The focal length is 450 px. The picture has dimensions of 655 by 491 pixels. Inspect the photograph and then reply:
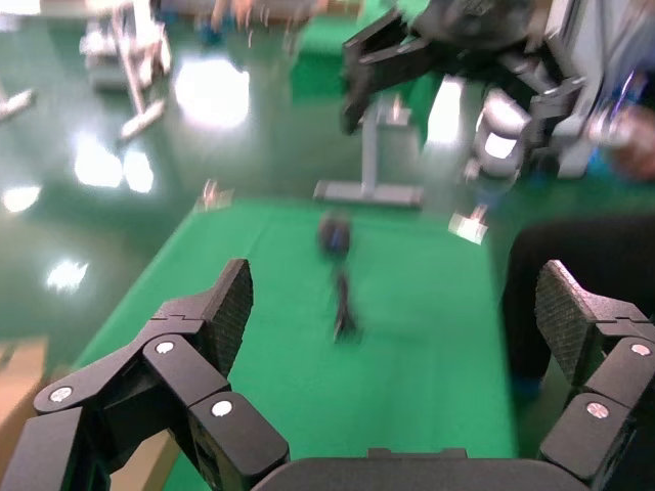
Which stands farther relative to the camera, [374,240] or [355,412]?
[374,240]

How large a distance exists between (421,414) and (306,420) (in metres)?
0.140

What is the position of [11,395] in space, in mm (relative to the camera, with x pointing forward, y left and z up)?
(552, 369, -177)

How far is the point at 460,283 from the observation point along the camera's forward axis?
701 mm

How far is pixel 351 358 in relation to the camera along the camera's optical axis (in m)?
0.605

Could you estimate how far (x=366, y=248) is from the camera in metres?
0.773

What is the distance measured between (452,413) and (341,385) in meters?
0.144

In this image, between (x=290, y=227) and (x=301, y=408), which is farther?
(x=290, y=227)

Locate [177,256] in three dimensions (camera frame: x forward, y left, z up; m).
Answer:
(0.771, 0.249, -0.018)

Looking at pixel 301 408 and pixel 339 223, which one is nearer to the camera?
pixel 301 408

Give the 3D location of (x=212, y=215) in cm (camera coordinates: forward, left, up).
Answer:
(85.3, 21.2, 5.6)

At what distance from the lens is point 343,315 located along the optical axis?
2.144ft

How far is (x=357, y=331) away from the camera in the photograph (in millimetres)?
638

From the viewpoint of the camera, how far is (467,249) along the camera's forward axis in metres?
0.766

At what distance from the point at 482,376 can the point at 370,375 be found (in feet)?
0.487

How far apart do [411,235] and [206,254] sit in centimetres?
35.8

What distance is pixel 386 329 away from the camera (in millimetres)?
639

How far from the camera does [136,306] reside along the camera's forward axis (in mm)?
691

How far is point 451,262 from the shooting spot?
29.15 inches

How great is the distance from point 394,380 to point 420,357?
5.1 centimetres

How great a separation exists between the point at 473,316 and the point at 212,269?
16.55 inches
